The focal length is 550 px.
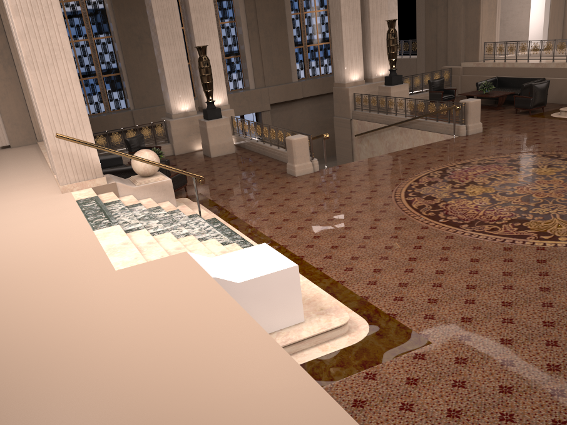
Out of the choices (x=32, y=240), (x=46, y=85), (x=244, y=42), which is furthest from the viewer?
(x=244, y=42)

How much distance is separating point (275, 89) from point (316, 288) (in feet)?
60.3

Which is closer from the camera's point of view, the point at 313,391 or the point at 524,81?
the point at 313,391

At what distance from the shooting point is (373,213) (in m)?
9.35

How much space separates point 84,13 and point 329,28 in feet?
34.3

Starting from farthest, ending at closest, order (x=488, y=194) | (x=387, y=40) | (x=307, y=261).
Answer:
1. (x=387, y=40)
2. (x=488, y=194)
3. (x=307, y=261)

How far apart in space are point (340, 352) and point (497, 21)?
60.7ft

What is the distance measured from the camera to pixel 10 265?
6094 mm

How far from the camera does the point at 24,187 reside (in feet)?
32.2

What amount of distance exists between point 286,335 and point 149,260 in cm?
179

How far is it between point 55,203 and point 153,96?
14.6 m

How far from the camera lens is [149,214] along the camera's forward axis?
326 inches

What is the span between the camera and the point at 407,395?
4.67 meters

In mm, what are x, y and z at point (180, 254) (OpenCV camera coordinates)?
(-1094, 449, 5830)

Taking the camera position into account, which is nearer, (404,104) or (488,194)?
(488,194)

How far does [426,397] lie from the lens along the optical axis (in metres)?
4.62

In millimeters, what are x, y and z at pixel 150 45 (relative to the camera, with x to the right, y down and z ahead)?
(-5089, -6345, 21881)

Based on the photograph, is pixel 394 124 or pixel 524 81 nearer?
pixel 394 124

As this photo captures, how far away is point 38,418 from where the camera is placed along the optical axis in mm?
3364

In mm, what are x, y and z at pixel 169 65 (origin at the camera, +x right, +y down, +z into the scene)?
(-3159, -4018, 15754)

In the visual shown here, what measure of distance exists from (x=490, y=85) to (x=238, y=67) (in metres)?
11.1

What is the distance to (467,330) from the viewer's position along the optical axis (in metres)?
5.56

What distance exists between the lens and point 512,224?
26.9ft
